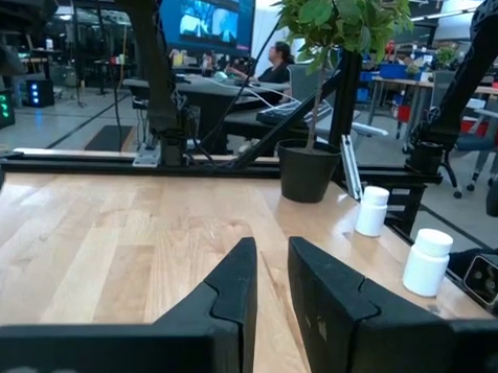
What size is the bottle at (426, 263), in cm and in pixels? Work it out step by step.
Actual size ≈ 8.0 cm
Edges: (416, 294), (438, 231)
Apparent size = √((438 − 416)² + (294 − 231)²) = 67 px
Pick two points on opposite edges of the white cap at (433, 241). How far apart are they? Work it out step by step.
Actual size ≈ 2.9 cm
Edges: (429, 255), (437, 231)
Apparent size = √((437 − 429)² + (255 − 231)²) = 25 px
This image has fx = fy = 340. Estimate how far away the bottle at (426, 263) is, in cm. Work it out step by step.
Depth = focal length × actual size / apparent size = 340 × 8.0 / 67 = 40.6 cm
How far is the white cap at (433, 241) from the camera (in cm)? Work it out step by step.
Depth = focal length × actual size / apparent size = 340 × 2.9 / 25 = 39.4 cm
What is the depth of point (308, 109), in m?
0.724
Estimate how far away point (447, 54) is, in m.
3.478
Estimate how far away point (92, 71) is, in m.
5.038
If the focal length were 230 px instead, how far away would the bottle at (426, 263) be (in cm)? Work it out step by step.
Depth = focal length × actual size / apparent size = 230 × 8.0 / 67 = 27.5 cm
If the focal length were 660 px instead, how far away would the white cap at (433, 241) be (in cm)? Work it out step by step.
Depth = focal length × actual size / apparent size = 660 × 2.9 / 25 = 76.6 cm
